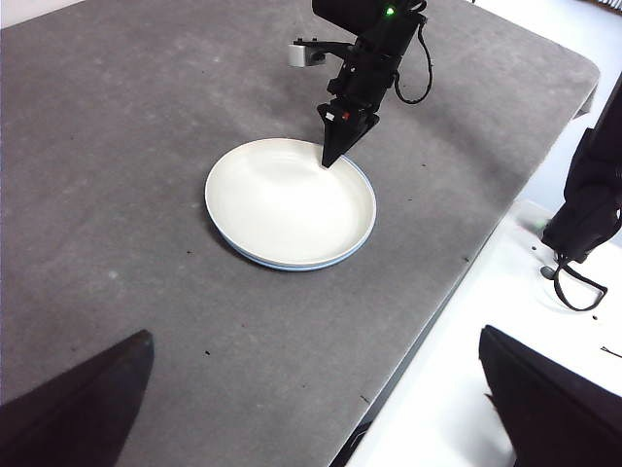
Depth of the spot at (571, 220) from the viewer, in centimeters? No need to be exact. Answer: 51cm
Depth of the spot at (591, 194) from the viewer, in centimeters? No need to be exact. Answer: 47cm
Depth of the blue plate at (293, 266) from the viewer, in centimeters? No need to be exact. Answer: 49cm
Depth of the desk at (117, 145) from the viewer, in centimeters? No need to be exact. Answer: 58cm
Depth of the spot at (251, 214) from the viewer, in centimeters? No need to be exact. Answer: 53cm
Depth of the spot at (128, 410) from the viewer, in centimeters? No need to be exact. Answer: 11cm
